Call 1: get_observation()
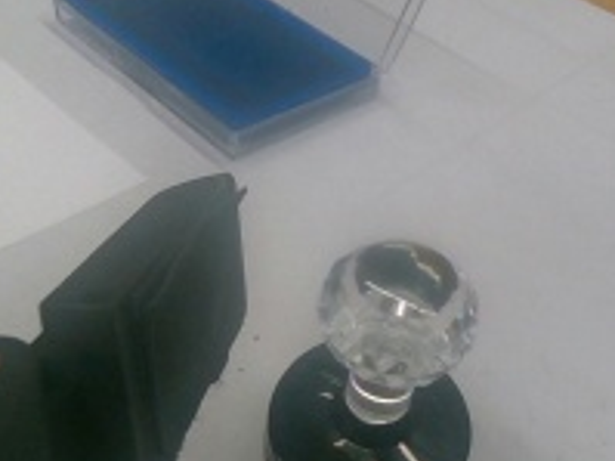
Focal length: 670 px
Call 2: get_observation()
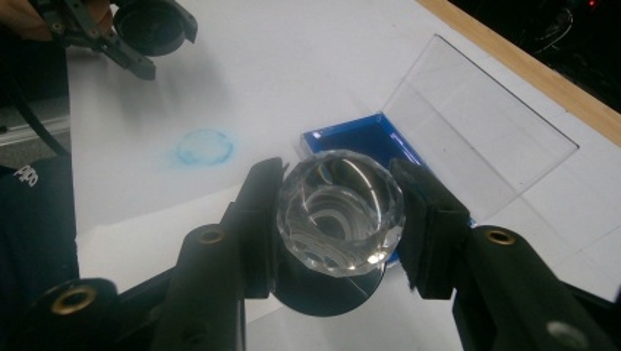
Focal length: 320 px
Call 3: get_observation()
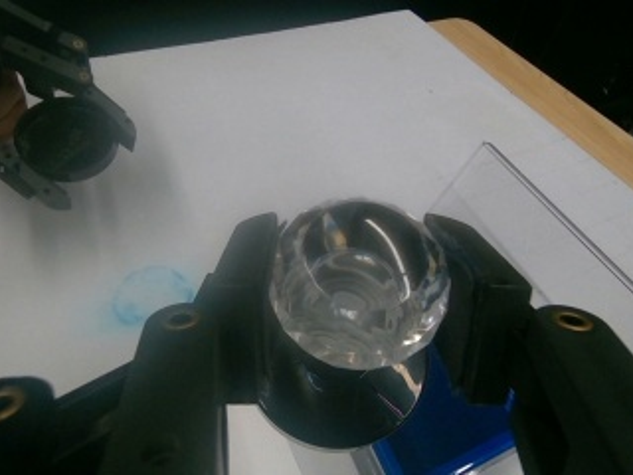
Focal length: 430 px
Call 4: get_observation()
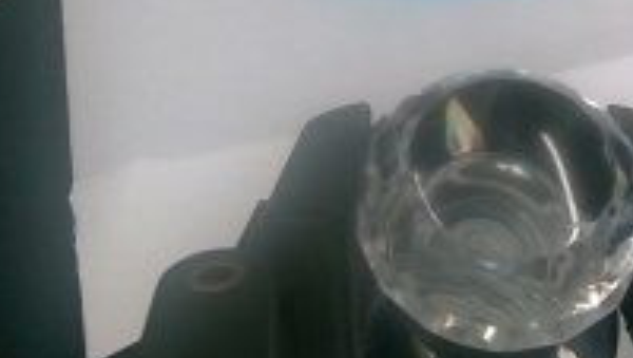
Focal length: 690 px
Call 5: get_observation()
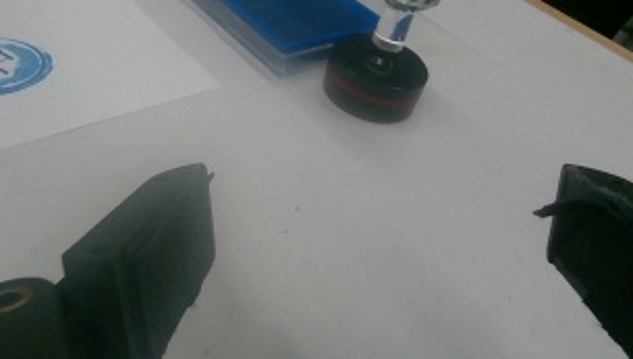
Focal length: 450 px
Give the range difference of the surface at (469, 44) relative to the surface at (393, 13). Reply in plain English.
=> The difference in camera distance, the surface at (469, 44) minus the surface at (393, 13), is 4.7 inches.
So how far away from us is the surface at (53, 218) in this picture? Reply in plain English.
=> The depth of the surface at (53, 218) is 6.0 inches.
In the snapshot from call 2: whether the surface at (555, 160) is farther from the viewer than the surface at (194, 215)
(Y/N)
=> N
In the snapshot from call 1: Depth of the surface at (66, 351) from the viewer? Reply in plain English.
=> The depth of the surface at (66, 351) is 2.8 inches.
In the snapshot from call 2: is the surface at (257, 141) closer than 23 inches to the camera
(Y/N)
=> Y
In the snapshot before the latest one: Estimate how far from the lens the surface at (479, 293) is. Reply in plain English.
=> As far as I can tell, the surface at (479, 293) is 3.0 inches from the camera.
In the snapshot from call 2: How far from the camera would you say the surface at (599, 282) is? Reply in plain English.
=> The camera is separated from the surface at (599, 282) by 9.3 inches.
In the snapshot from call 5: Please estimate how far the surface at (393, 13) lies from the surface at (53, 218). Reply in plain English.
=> Going straight from the surface at (393, 13) to the surface at (53, 218) covers 6.3 inches.
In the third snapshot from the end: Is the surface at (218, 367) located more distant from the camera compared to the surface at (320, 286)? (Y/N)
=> N
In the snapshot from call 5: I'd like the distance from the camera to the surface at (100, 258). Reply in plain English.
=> The camera depth at the surface at (100, 258) is 2.5 inches.
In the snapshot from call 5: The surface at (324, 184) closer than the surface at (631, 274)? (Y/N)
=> N
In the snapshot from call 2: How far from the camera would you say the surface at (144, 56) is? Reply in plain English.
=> Relative to the camera, the surface at (144, 56) sits at a depth of 10.0 inches.
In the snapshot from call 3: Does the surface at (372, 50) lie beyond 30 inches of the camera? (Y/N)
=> N
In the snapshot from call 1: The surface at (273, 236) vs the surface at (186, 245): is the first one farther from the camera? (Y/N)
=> Y
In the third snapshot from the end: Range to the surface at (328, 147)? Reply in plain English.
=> From the lens, the surface at (328, 147) is about 14.6 inches away.
